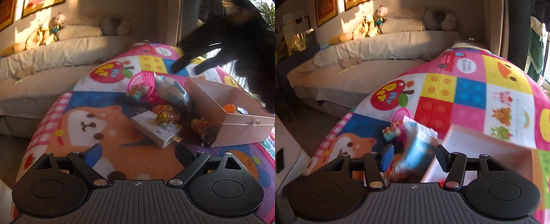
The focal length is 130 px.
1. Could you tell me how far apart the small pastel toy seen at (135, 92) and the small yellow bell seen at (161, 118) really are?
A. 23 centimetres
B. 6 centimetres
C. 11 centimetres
C.
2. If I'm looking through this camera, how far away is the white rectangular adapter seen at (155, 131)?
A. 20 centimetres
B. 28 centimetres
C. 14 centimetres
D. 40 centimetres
A.
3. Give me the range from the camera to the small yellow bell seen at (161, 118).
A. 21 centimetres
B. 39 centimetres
A.
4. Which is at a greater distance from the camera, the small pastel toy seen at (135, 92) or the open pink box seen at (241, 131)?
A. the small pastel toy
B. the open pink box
A.
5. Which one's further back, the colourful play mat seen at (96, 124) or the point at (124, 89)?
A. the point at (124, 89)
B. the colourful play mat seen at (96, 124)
A.
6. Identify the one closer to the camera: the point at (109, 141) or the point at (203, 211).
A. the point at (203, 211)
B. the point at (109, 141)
A.
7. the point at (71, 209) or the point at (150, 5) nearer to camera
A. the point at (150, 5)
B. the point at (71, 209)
B.
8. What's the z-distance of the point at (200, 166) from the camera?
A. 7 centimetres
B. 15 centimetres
A.
